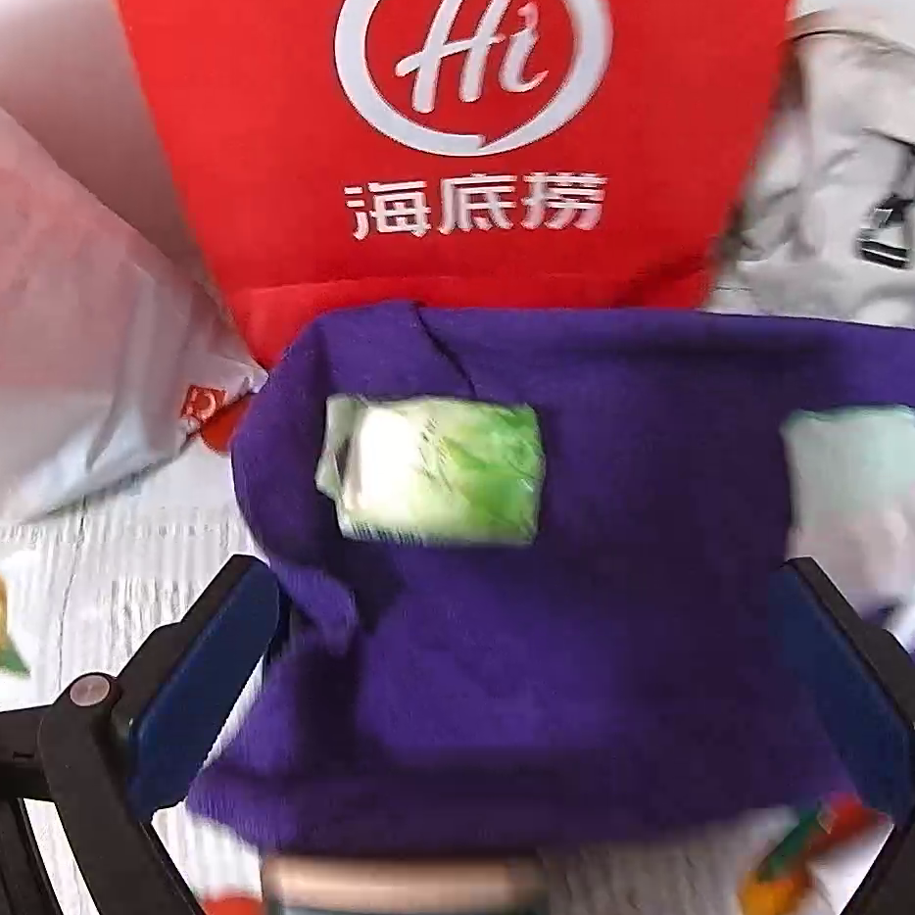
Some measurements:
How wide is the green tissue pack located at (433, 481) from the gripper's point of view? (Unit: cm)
roughly 5.8 centimetres
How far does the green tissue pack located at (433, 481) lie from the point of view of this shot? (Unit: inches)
roughly 8.7 inches
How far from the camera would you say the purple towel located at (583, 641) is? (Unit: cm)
roughly 21.3 centimetres
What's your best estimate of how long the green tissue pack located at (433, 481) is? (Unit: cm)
roughly 8.5 centimetres
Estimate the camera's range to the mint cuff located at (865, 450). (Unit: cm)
roughly 23.1 centimetres
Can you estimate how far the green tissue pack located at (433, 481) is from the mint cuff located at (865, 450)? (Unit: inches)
roughly 7.2 inches
